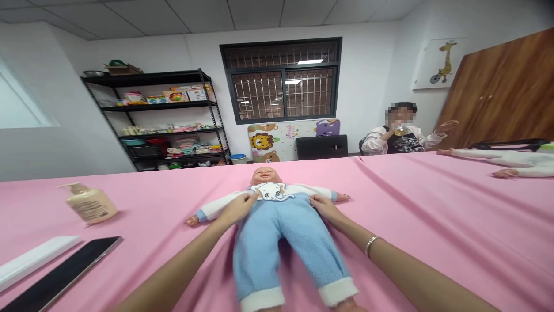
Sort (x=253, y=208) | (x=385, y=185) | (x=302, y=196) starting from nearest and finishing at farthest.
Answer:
1. (x=253, y=208)
2. (x=302, y=196)
3. (x=385, y=185)

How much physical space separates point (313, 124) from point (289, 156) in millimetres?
847

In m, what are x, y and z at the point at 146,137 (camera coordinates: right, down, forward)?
(-2.149, -0.406, 2.198)

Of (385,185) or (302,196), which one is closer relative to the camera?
(302,196)

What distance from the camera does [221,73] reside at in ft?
6.468

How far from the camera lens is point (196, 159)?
236.0 centimetres

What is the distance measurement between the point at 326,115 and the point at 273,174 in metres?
2.457

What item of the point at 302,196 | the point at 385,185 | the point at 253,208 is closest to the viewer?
the point at 253,208

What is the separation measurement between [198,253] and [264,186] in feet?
0.782

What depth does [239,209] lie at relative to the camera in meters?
0.312

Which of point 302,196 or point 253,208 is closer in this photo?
point 253,208

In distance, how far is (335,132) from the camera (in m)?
2.730

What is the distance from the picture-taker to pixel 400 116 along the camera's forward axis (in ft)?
4.004

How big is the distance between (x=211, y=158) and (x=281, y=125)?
53.80 inches

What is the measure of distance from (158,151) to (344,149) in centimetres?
321.9

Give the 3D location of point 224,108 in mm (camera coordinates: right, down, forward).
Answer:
(-886, -1059, 2302)

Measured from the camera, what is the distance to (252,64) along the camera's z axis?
2.088m

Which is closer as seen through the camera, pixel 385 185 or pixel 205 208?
pixel 205 208

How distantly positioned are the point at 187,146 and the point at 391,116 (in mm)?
2675

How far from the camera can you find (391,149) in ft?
4.227

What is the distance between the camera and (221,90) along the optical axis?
206.1cm

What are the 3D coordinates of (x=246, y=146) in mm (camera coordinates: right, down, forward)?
(-525, -211, 2356)

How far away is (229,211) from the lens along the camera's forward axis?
0.309m
